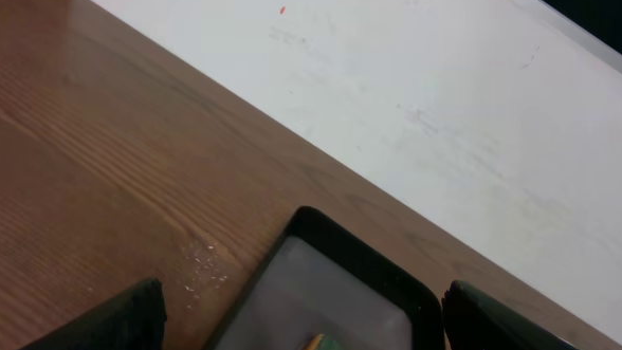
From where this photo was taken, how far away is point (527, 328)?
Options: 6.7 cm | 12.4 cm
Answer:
6.7 cm
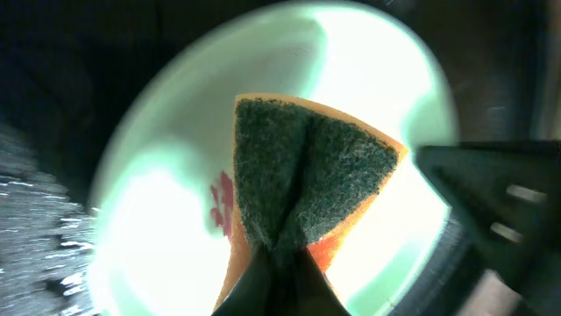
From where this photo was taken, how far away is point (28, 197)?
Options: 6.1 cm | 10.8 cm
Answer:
10.8 cm
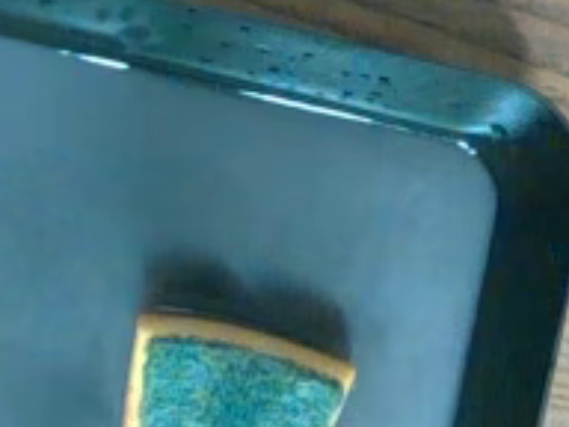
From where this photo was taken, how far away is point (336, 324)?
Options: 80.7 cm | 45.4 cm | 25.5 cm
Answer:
25.5 cm
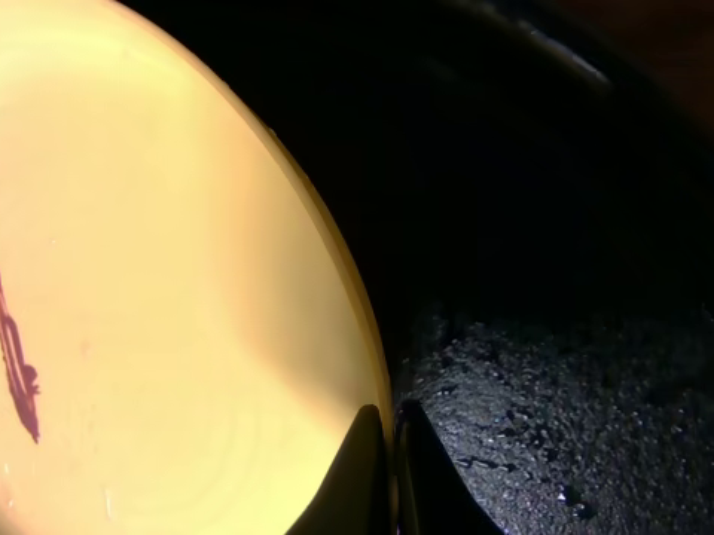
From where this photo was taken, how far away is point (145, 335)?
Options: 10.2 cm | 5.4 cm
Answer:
10.2 cm
